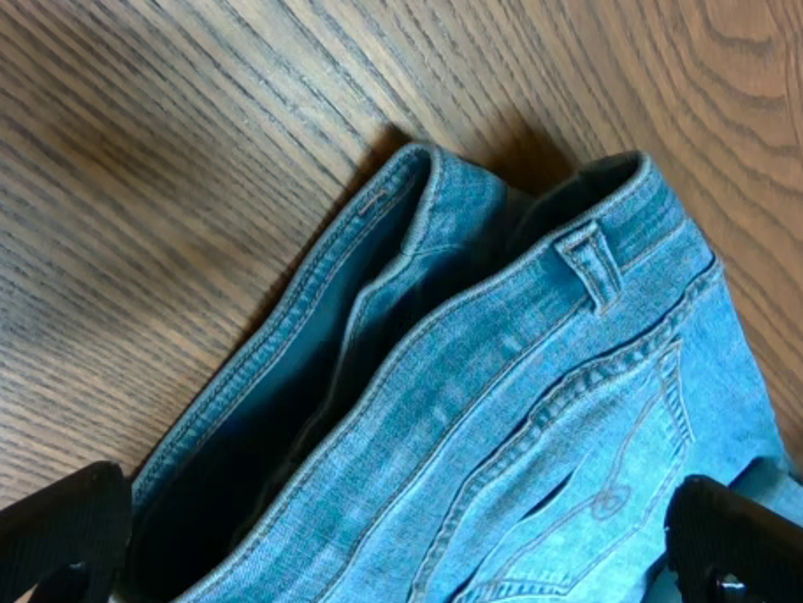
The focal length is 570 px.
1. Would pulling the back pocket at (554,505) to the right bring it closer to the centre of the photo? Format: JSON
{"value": "no"}
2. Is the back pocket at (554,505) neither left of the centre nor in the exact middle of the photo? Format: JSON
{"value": "yes"}
